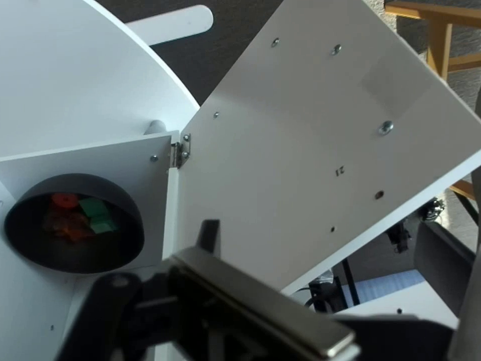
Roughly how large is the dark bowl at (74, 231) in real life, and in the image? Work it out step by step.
True size ≈ 17.0 cm
Edge pixels: (4, 229), (140, 218)
Apparent size = √((140 - 4)² + (229 - 218)²) = 136 px
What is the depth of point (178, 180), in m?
0.42
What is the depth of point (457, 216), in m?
2.09
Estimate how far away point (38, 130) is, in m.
0.54
